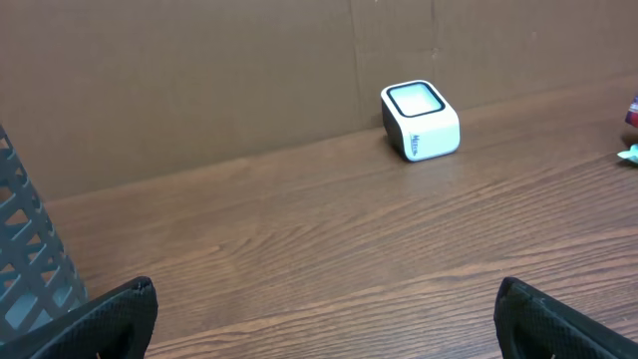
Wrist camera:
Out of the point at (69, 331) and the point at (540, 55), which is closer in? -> The point at (69, 331)
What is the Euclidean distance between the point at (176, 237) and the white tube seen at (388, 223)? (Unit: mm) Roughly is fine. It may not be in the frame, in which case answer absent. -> absent
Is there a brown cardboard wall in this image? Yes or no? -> Yes
